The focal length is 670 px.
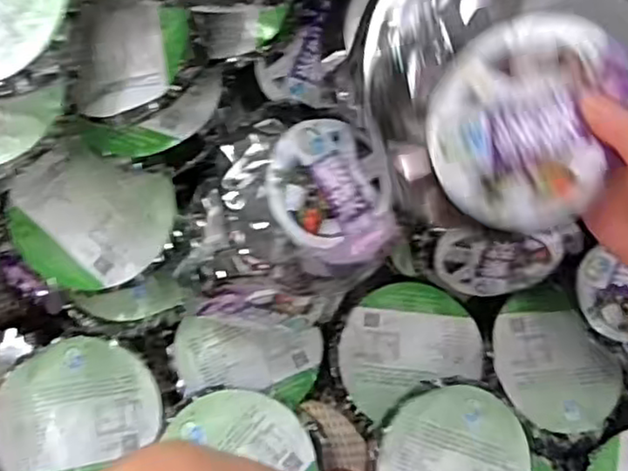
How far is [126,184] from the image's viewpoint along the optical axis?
2.151 feet

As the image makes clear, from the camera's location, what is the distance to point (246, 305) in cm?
62.0

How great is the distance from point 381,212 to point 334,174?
53mm

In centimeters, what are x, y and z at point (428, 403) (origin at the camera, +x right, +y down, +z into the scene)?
(10.9, 15.9, 66.0)

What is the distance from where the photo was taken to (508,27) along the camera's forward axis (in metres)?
0.348

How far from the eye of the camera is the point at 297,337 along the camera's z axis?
0.729 metres

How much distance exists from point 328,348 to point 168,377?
0.172 metres

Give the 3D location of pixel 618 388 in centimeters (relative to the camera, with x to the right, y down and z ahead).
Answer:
(31.9, 15.9, 73.0)

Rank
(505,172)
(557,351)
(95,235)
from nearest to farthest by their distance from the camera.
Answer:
1. (505,172)
2. (95,235)
3. (557,351)

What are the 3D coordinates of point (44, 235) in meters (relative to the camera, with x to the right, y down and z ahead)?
(-0.256, -0.001, 0.633)

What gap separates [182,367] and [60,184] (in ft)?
0.751

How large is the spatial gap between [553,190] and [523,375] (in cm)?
36.5

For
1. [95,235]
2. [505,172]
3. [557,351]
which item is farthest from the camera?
[557,351]

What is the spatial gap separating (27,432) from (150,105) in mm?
330

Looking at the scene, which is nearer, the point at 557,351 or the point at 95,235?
the point at 95,235

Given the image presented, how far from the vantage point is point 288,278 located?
540 mm

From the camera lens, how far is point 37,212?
633 millimetres

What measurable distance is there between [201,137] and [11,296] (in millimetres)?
313

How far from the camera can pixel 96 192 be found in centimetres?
64.9

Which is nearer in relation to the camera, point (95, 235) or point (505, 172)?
point (505, 172)

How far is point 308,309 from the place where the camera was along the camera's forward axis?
0.666 metres

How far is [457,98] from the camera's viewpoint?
365mm
